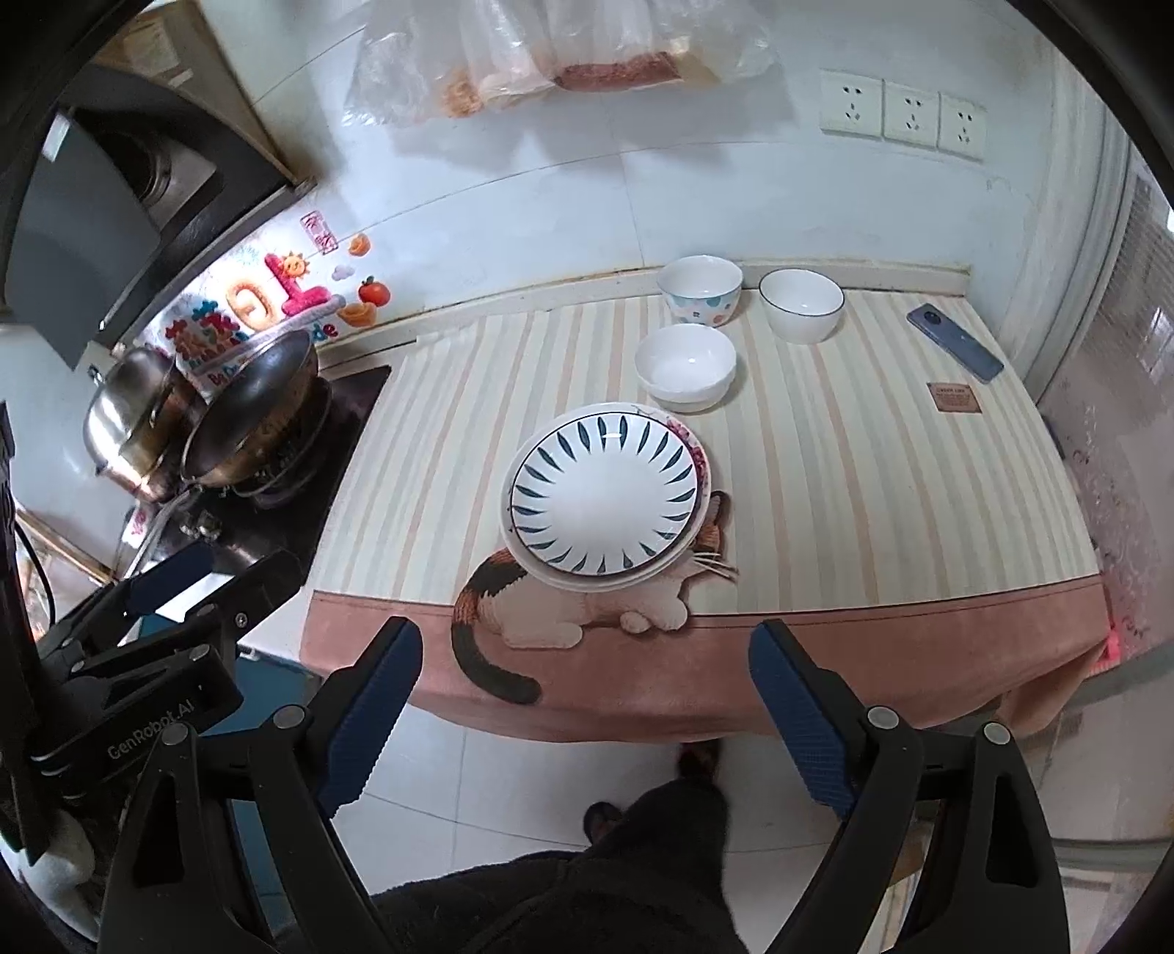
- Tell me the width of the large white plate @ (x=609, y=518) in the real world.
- 7.7 inches
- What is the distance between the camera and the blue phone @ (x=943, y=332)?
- 17.5 inches
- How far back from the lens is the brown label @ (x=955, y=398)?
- 15.9 inches
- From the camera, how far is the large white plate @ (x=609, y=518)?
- 16.6 inches
